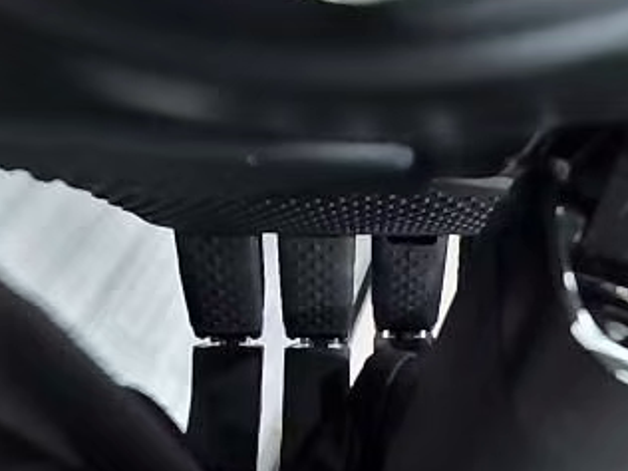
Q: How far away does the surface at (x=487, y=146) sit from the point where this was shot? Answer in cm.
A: 6.3 cm
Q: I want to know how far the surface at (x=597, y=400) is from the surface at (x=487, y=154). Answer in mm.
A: 29 mm
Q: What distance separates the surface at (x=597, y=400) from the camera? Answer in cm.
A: 5.7 cm
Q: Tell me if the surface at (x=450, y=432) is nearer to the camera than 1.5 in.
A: No
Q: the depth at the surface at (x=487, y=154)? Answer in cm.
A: 6.6 cm
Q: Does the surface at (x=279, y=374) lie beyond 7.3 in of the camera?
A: No
